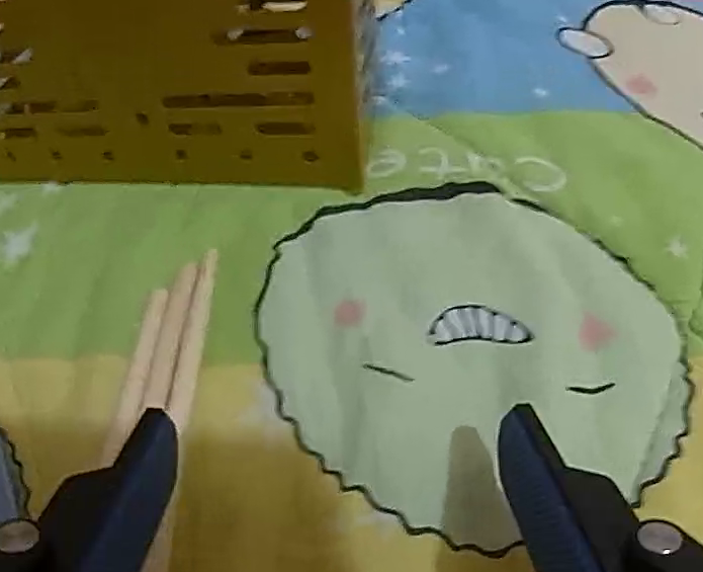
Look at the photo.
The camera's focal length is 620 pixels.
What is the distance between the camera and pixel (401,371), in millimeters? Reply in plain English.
The distance between the lens and pixel (401,371) is 151mm.

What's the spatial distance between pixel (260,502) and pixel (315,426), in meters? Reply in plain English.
The real-world distance between pixel (260,502) and pixel (315,426) is approximately 0.02m.

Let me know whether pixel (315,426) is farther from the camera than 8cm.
yes

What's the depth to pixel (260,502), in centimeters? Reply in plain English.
Pixel (260,502) sits 13cm from the camera.

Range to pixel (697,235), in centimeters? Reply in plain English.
Pixel (697,235) is at a depth of 18cm.

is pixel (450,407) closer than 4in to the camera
no

